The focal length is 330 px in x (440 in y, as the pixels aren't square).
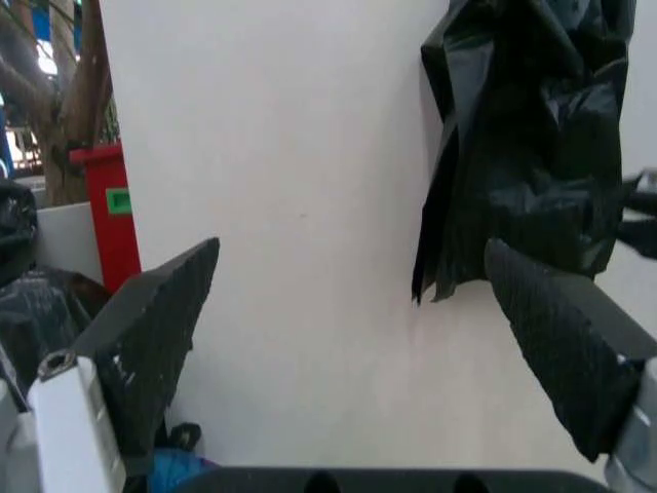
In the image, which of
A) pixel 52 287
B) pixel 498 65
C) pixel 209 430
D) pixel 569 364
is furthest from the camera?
pixel 209 430

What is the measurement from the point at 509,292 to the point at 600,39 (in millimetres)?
418

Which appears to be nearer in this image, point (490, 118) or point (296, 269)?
point (490, 118)

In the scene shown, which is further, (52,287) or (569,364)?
(52,287)

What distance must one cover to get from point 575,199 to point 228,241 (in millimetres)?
474

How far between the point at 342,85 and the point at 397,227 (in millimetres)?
179

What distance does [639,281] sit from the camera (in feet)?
1.77

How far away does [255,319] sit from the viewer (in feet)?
1.80

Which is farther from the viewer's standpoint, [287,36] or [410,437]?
[410,437]

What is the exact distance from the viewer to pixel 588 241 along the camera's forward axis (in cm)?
40.4

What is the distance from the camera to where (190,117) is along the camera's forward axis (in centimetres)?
47.9

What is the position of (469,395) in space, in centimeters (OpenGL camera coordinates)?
(25.4, -19.7, -58.4)

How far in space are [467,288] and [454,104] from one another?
0.23 meters

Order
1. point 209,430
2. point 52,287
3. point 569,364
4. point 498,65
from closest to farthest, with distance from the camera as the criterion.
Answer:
point 569,364 → point 498,65 → point 52,287 → point 209,430

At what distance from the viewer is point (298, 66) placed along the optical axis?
46.7cm

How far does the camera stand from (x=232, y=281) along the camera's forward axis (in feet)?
1.75

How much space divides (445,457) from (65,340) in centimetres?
63.0

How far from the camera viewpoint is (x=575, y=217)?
40.6cm

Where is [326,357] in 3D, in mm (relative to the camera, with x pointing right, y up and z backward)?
(2, -141, -565)

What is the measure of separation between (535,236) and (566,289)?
399mm

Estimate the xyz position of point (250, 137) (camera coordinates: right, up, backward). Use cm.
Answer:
(-10.9, 12.0, -48.6)

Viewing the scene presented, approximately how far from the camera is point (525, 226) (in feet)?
1.42

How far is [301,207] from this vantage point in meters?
0.51
